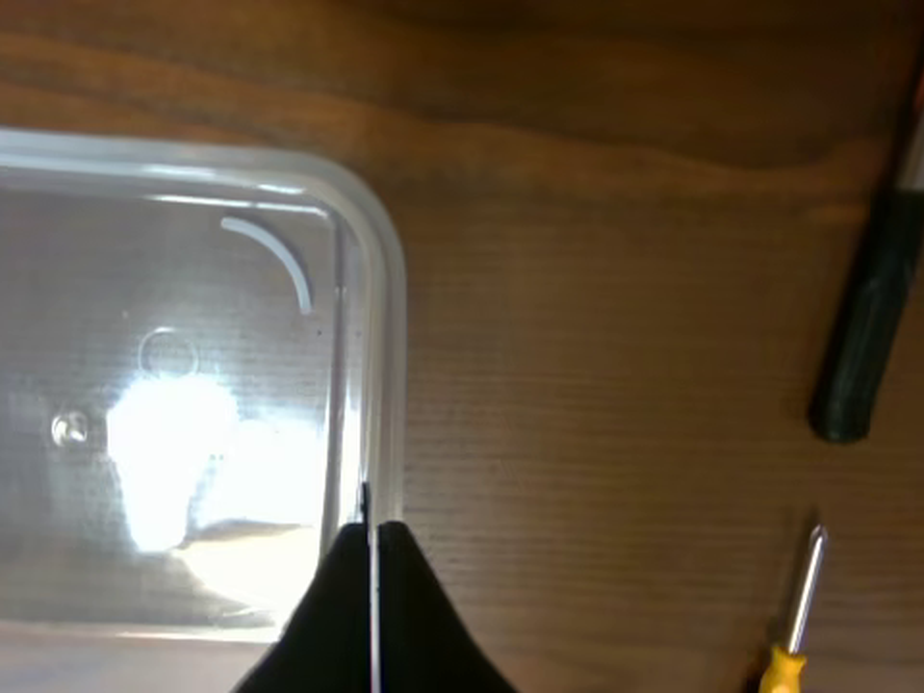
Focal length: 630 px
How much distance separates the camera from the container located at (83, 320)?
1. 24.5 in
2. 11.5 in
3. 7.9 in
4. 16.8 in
3
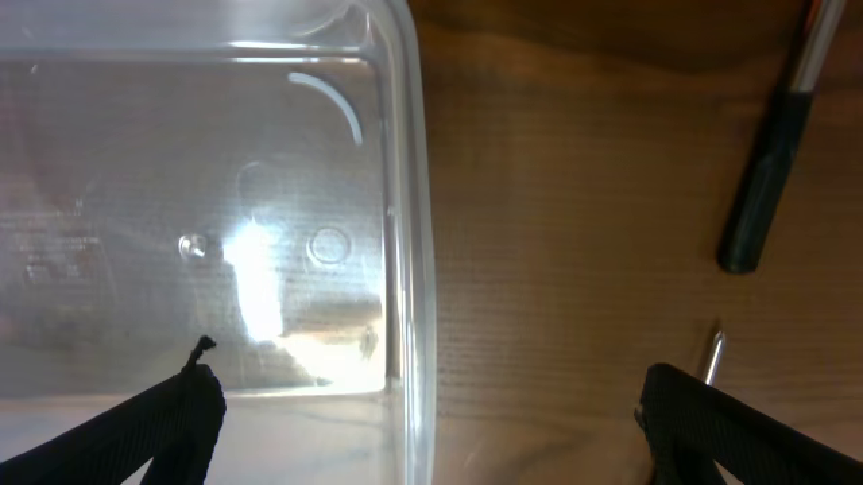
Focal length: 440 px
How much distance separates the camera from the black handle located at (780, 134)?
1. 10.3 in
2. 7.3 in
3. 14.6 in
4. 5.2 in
2
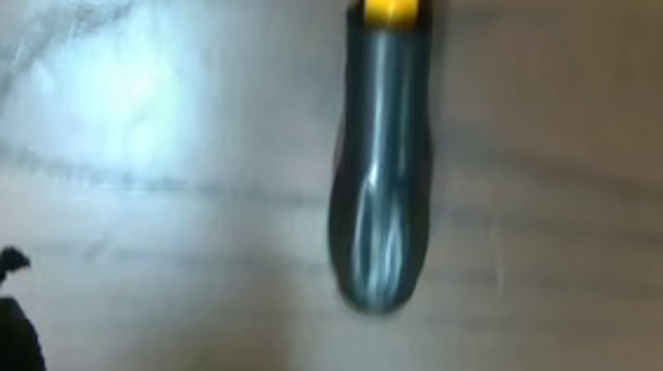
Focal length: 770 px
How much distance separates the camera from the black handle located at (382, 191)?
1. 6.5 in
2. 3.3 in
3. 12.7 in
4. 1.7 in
1
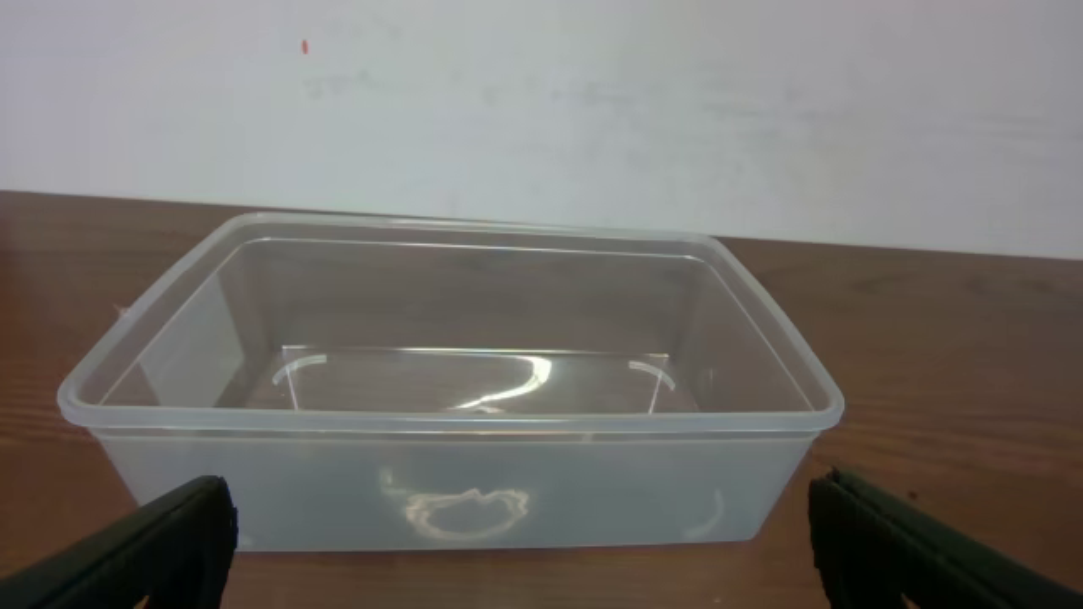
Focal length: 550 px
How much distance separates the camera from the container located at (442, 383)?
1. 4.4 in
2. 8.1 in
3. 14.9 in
3
